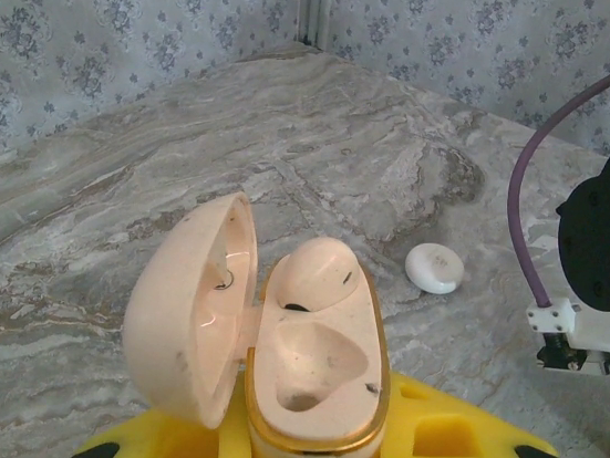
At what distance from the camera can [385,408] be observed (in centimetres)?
6.2

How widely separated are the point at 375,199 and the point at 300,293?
38.2 centimetres

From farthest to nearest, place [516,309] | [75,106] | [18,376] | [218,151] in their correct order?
[75,106], [218,151], [516,309], [18,376]

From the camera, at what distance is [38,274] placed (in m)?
0.345

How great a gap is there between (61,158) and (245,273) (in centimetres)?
45.2

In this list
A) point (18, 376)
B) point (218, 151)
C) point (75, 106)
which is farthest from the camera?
point (75, 106)

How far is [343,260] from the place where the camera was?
0.273 feet

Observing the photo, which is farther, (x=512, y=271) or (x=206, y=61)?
(x=206, y=61)

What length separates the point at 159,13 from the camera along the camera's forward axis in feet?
1.859

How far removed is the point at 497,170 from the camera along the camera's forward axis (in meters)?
0.510

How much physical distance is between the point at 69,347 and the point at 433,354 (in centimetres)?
26.2

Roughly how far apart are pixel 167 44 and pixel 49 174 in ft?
0.854

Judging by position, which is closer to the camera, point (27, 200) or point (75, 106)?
point (27, 200)

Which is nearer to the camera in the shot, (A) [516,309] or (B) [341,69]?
(A) [516,309]

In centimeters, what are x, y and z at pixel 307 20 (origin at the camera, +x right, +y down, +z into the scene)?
(0.4, -38.0, 79.5)

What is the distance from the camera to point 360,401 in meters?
0.062

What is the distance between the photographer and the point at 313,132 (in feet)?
1.774

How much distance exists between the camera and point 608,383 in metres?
0.313

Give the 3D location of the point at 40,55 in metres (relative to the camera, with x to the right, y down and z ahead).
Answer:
(-0.287, -0.188, 0.473)

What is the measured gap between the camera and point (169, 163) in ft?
1.541

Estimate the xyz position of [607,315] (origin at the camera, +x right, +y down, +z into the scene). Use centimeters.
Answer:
(17.7, 5.1, 24.9)

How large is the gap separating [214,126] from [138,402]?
0.347m

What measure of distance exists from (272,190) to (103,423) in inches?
10.19
